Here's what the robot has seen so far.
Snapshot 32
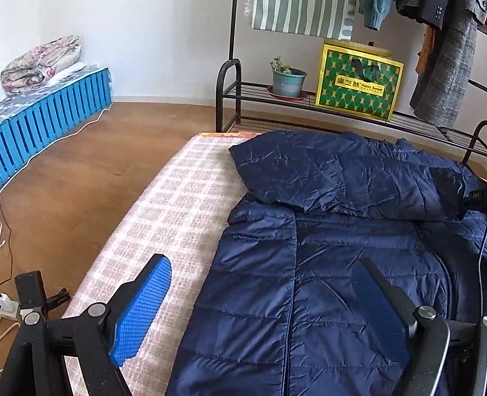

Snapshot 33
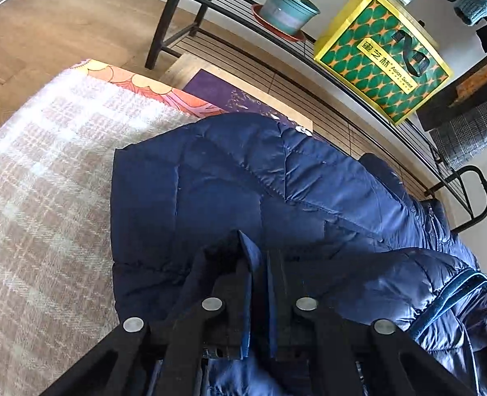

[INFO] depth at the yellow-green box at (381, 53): 19.7 inches
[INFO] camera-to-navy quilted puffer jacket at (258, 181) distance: 7.0 inches
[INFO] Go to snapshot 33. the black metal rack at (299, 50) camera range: 24.0 inches
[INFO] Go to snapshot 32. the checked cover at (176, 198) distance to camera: 17.0 inches
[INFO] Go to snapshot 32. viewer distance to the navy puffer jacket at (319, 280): 10.9 inches
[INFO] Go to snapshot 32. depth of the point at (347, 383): 7.1 inches
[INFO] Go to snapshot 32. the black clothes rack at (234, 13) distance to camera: 34.4 inches
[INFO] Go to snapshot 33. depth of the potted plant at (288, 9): 20.0 inches
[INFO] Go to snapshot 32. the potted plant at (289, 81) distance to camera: 37.4 inches
